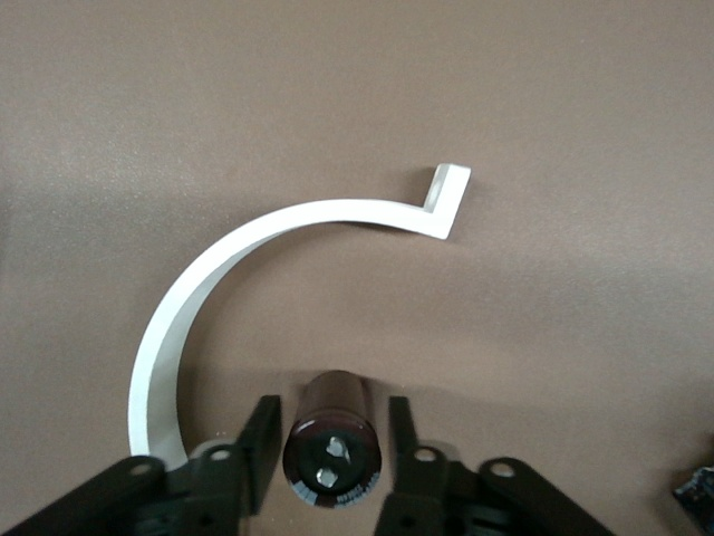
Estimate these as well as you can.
- Which is nearer to us in this shot, the tiny dark cylindrical capacitor near (333,446) or the spot at pixel (147,122)? Answer in a sentence.
- The tiny dark cylindrical capacitor near (333,446) sits closer.
- Which is closer to where the photo was taken from, the spot at pixel (231,180) or the spot at pixel (310,499)? Answer in a sentence.
- The spot at pixel (310,499) is in front.
- How far away does the spot at pixel (449,146) sit from the point where this was shot? Tell me briefly.
- Approximately 16 centimeters.
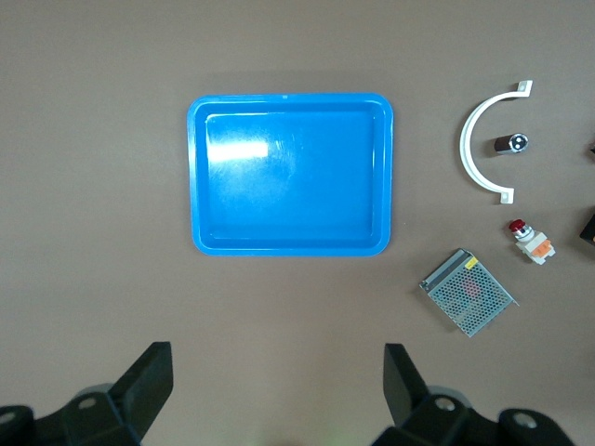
- How far away does the spot at pixel (458,132) sit from the point where this was shot? Tell me briefly.
- Approximately 60 centimeters.
